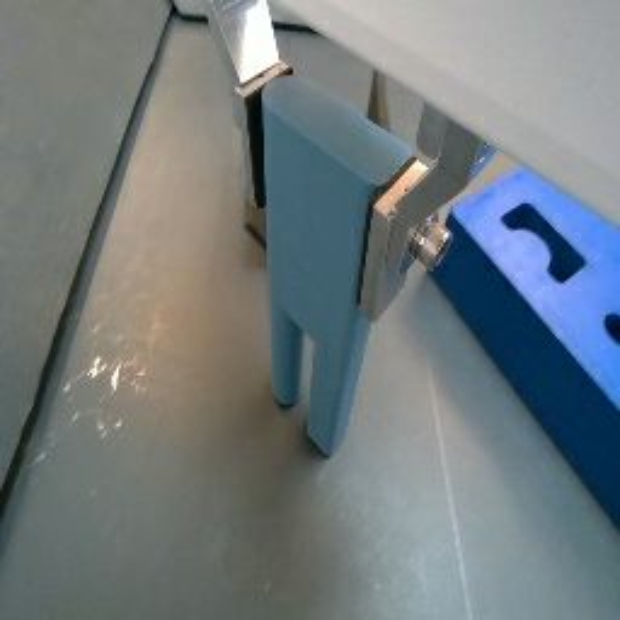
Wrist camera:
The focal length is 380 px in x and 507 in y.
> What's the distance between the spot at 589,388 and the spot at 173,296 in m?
about 0.264 metres
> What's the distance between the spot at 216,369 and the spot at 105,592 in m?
about 0.107 metres
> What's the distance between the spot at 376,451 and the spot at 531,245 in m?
about 0.144 metres
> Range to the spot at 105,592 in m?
about 0.189 metres
